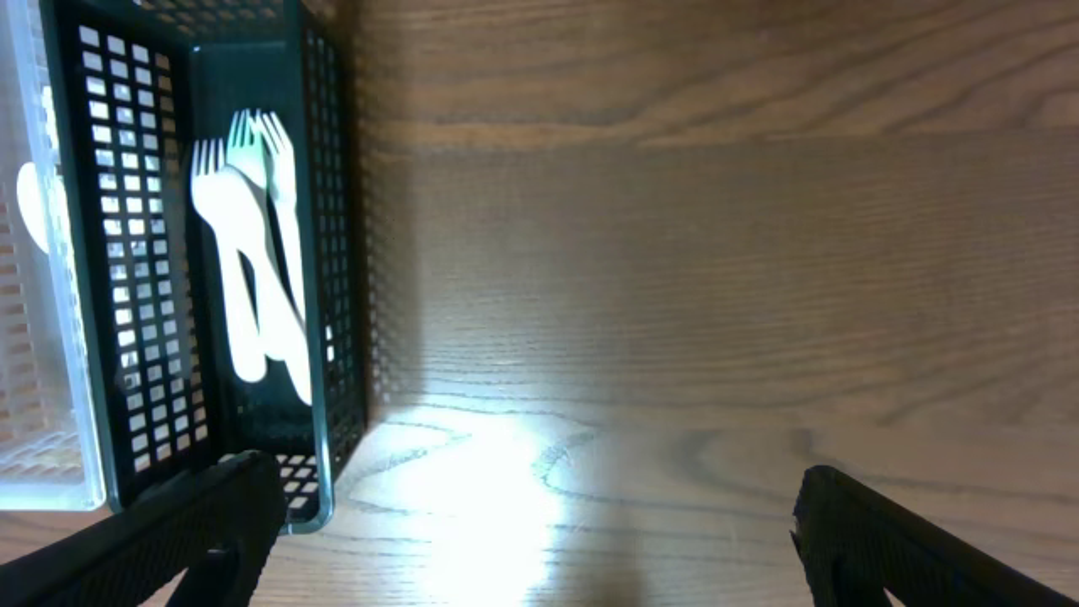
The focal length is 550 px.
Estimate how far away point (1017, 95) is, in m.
0.309
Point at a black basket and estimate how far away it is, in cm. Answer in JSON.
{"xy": [162, 64], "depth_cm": 32.2}
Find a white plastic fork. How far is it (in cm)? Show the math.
Pixel: (208, 157)
Edge pixels: (201, 143), (250, 382)
Span in pixels = sqrt((250 - 201)**2 + (382 - 143)**2) = 244 px
Actual span ~ 15.7 cm
Depth = focal length * actual span / span in pixels = 550 * 15.7 / 244 = 35.4 cm
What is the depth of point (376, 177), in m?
0.347
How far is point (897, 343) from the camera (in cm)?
33.4
